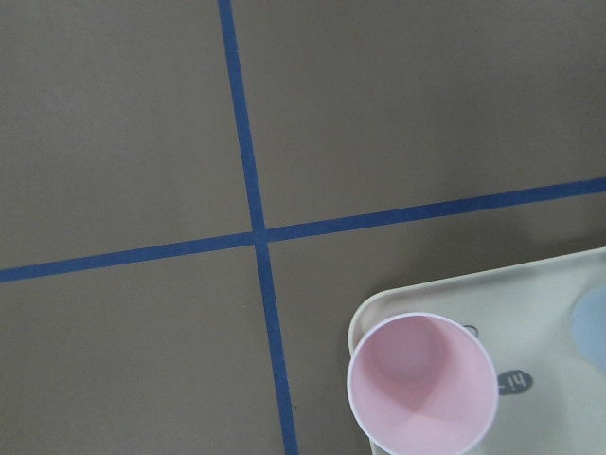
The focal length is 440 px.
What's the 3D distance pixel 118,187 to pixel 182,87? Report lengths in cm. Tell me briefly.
~9.1 cm

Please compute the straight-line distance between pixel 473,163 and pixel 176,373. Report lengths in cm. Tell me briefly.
About 26.8 cm apart.

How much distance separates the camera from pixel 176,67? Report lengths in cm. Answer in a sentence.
It's 34.1 cm away.

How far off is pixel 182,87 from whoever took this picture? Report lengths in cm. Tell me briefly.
Roughly 34.0 cm.

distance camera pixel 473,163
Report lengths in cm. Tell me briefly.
31.4 cm or so.

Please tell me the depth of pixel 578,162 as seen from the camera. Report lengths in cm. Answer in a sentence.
The camera is 30.6 cm from pixel 578,162.

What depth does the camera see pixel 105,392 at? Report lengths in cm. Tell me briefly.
Close to 33.8 cm.

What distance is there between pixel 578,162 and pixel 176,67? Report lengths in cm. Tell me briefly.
Estimated: 30.2 cm.

